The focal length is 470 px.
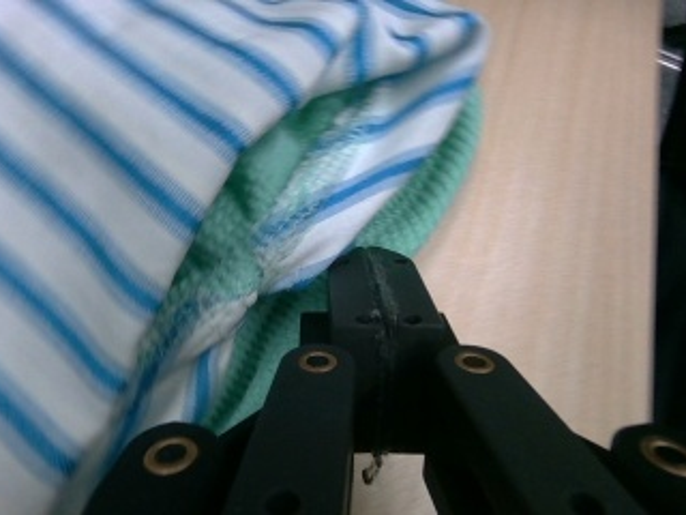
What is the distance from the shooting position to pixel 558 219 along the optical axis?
5.36 inches

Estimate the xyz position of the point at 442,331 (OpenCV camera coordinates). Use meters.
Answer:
(0.016, 0.012, 0.078)

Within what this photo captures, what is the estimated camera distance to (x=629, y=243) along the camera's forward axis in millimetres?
138

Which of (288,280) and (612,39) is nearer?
(288,280)

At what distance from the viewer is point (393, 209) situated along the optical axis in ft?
0.355

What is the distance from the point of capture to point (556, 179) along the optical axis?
0.141 meters

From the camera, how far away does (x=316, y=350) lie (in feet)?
0.238

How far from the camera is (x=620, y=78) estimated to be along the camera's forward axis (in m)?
0.162

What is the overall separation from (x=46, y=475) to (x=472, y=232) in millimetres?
109

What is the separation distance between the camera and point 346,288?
88mm

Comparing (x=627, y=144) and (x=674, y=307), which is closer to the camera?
(x=627, y=144)

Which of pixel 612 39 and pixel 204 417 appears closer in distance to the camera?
pixel 204 417

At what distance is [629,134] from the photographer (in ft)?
0.503

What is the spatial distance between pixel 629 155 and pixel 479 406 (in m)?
0.126

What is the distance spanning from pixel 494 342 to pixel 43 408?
0.324 ft

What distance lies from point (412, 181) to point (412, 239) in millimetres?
15

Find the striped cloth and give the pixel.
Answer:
[33, 215]

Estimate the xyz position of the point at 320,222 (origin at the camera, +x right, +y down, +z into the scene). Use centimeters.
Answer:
(-0.5, -0.7, 9.7)
